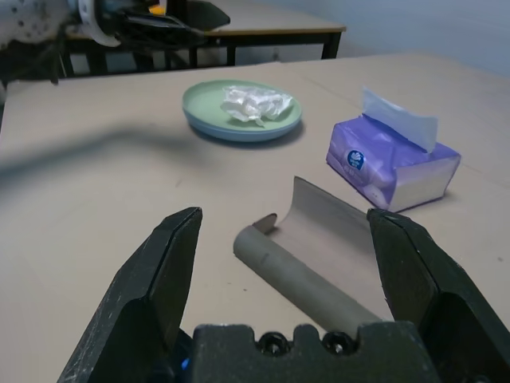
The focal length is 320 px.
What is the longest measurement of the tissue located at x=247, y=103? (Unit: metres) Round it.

0.10

